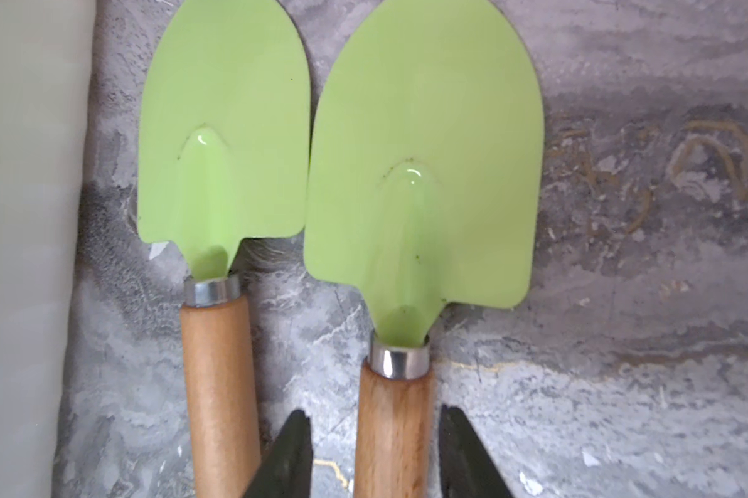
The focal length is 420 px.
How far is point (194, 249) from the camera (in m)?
0.147
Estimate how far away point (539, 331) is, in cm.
13.0
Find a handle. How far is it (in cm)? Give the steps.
Position in the image: (218, 349)
Edges: (190, 424), (256, 419)
Apparent size = √((256 - 190)² + (424 - 419)²) = 66 px
Actual size ≈ 2.1 cm
Distance = focal length · actual size / apparent size = 420 · 2.1 / 66 = 13.4 cm
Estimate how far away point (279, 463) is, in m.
0.079
